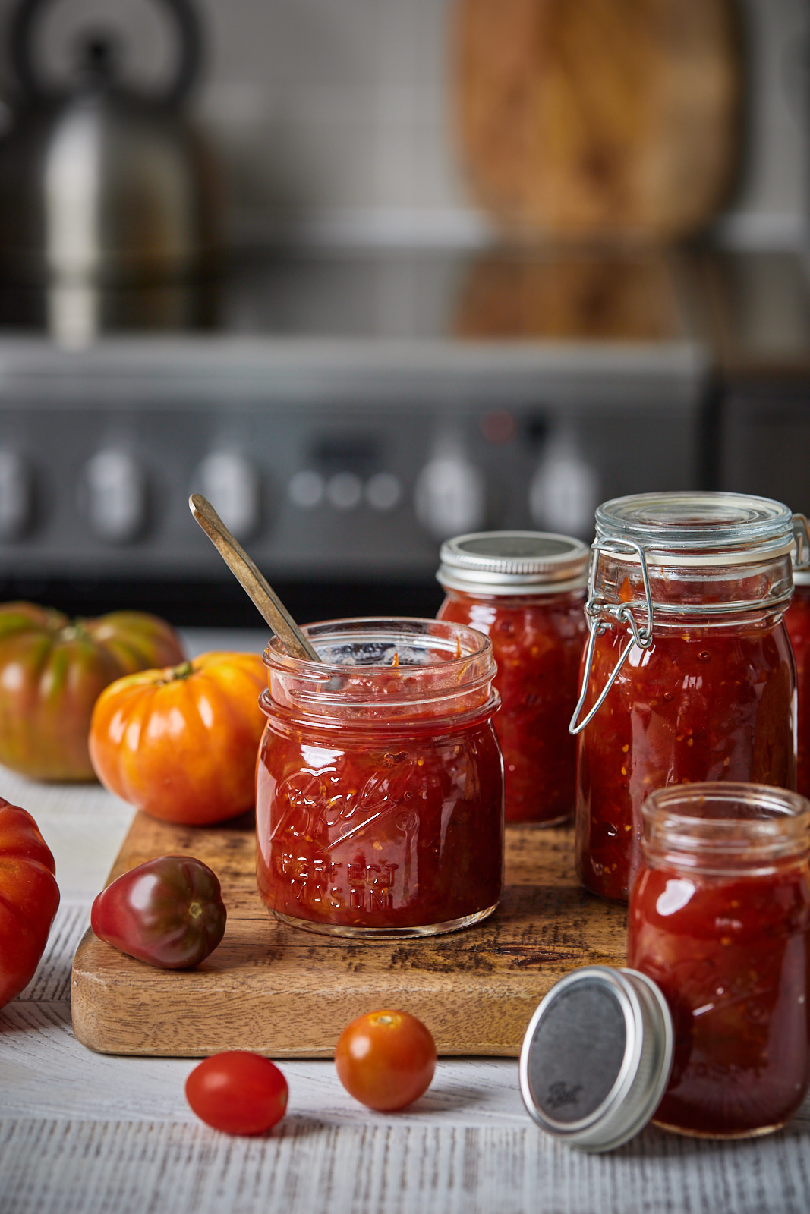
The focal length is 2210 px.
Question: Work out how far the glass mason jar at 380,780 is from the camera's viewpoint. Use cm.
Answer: The camera is 87.1 cm from the glass mason jar at 380,780.

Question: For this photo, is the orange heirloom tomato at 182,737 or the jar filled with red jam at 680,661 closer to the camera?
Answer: The jar filled with red jam is nearer.

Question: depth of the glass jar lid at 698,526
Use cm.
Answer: It's 88.2 cm away.

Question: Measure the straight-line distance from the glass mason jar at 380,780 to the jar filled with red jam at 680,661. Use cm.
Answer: Estimated: 12.8 cm.

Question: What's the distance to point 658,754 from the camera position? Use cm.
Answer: Somewhere near 87.8 cm.

